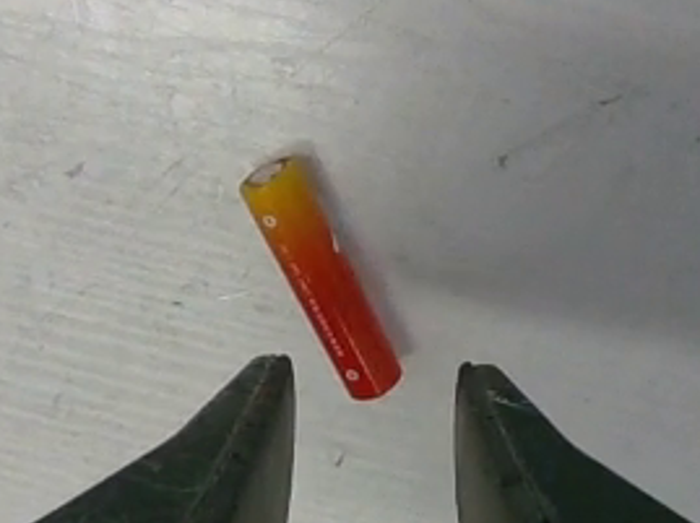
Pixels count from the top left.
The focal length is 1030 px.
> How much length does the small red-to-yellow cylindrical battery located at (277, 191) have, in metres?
0.044
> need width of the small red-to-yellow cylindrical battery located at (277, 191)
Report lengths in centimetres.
1.0
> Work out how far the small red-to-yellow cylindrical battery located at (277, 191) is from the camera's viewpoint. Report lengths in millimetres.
158
